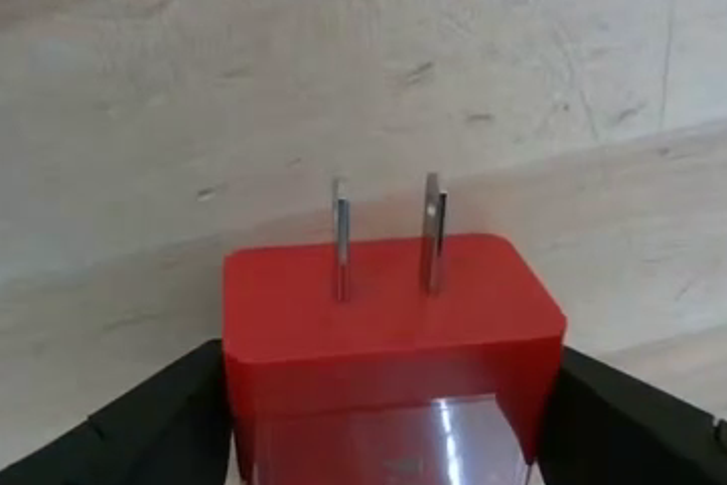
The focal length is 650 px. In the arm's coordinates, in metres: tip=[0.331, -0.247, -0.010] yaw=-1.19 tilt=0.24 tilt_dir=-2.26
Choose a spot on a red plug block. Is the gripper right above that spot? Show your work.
Red plug block: at (395, 333)
Where the gripper would land: (384, 361)
Offset right in the image: about -0.002 m
Offset up in the image: about 0.021 m
Image right, in the arm's axes = (cos(yaw), sin(yaw)) = (cos(-1.19), sin(-1.19)) = (0.372, -0.928)
Image up, in the arm's axes = (-sin(yaw), cos(yaw)) = (0.928, 0.372)
Move = offset right * image right + offset up * image up = -0.002 * (0.372, -0.928) + 0.021 * (0.928, 0.372) = (0.019, 0.010) m
Goal = tip + move = (0.331, -0.247) + (0.019, 0.010) = (0.350, -0.237) m
Distance to move = sqrt(0.019^2 + 0.010^2) = 0.021 m
Lined up (within 0.02 m)? 0.021 >= 0.02, so no
